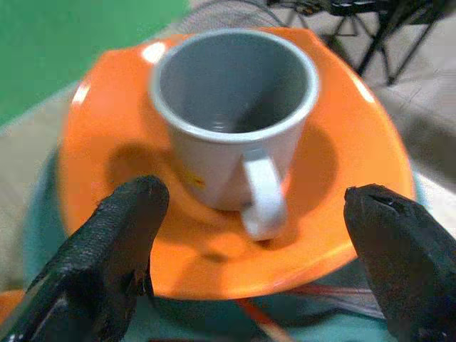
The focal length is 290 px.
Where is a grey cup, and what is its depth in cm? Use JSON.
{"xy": [236, 122], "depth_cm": 20.2}
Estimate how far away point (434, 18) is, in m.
0.900
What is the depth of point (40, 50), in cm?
24.1
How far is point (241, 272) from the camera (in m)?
0.142
